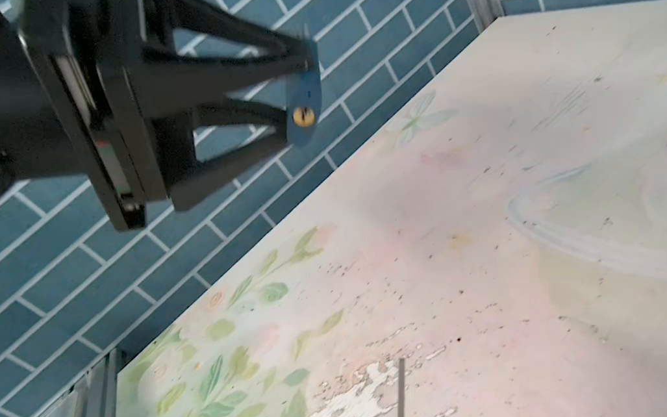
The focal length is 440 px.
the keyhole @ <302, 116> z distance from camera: 225 mm
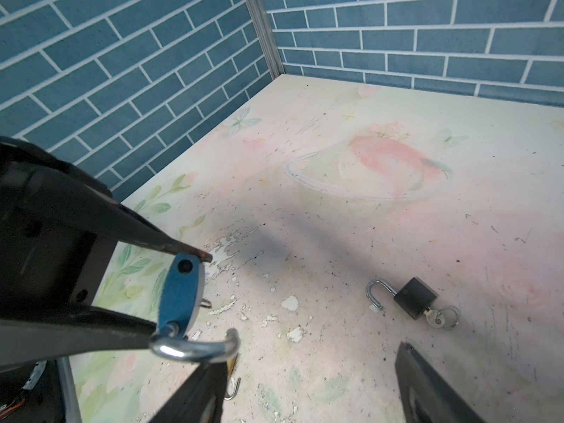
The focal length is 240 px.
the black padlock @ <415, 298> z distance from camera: 231 mm
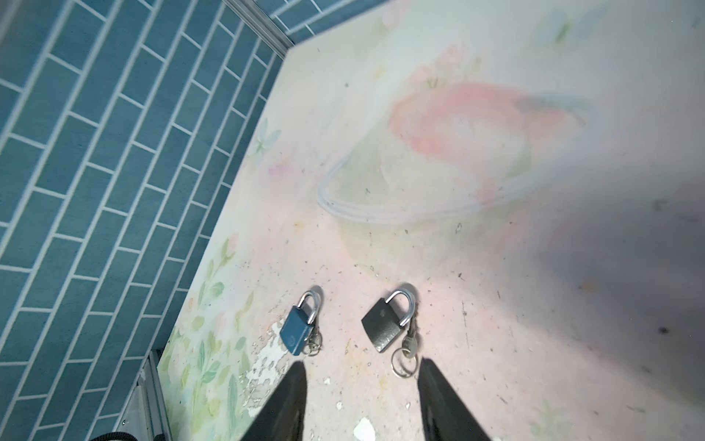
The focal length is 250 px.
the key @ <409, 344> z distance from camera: 199 mm
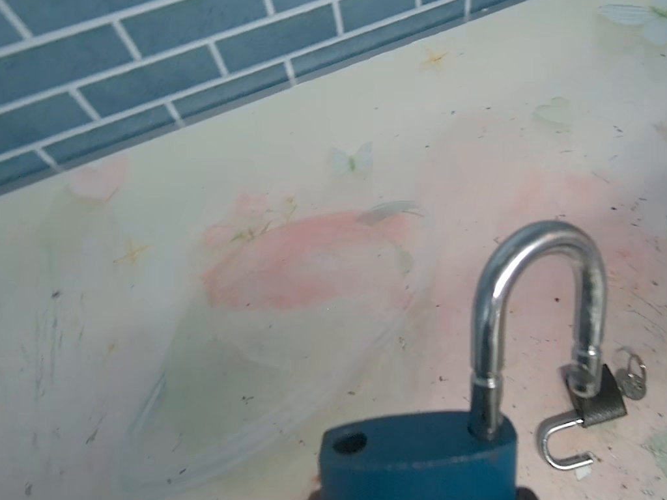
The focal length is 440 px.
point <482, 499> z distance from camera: 75 mm
